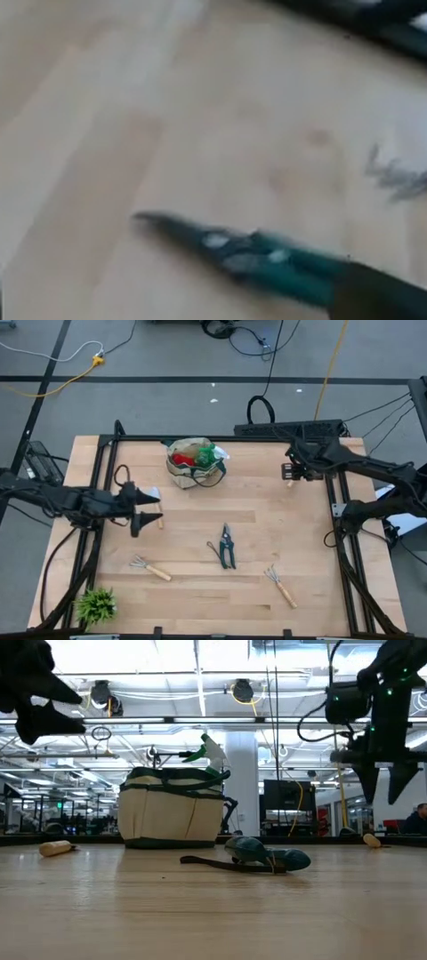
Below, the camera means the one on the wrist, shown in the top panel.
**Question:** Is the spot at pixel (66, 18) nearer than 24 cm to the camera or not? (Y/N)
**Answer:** N

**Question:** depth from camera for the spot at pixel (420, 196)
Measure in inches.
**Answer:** 20.6

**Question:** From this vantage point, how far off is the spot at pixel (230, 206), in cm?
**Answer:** 42.6

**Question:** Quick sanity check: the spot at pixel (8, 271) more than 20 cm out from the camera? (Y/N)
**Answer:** Y

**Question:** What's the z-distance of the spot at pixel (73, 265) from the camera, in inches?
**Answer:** 13.3

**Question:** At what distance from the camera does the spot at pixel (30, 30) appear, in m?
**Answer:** 0.491

